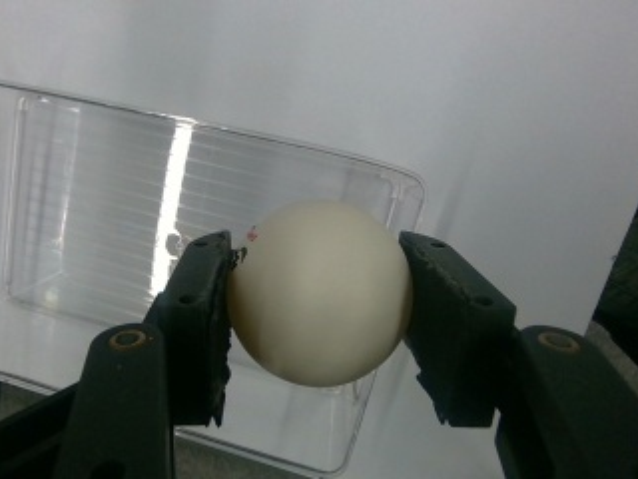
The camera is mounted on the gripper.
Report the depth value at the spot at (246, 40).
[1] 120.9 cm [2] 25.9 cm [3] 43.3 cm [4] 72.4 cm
2
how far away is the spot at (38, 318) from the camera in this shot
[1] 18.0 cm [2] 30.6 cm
2
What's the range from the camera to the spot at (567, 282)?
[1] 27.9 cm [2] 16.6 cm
1
